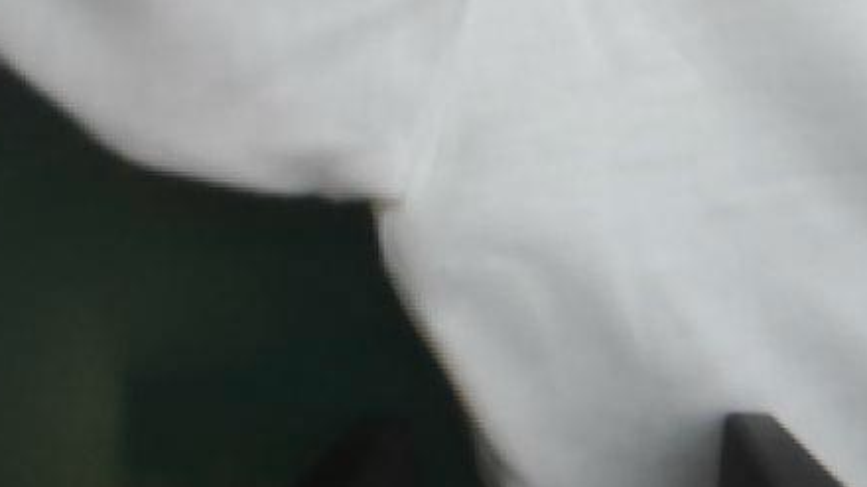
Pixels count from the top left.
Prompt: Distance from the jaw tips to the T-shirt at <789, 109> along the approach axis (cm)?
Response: I'd say 1.9 cm.

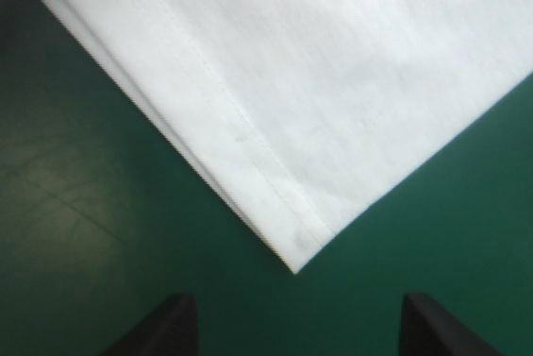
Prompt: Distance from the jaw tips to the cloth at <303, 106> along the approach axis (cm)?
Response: I'd say 4.8 cm.

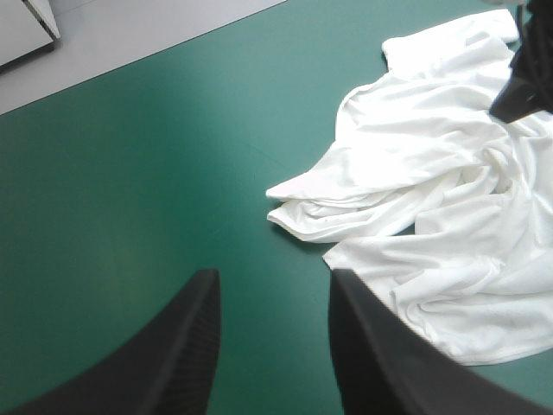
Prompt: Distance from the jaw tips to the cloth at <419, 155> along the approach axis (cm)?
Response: I'd say 39.5 cm.

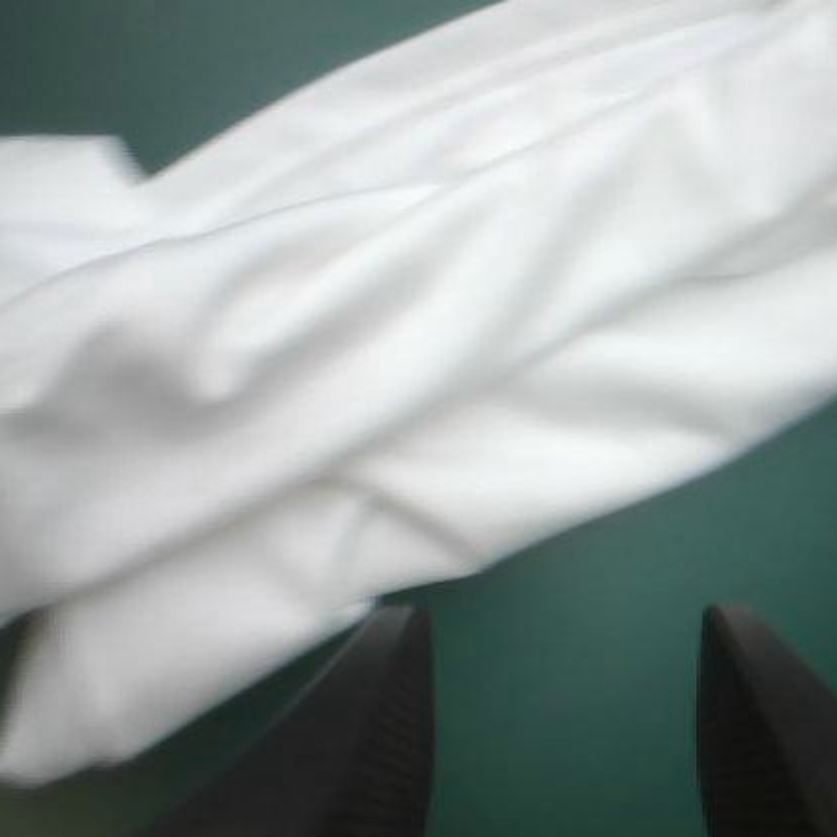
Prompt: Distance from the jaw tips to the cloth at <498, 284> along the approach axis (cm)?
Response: I'd say 18.1 cm.

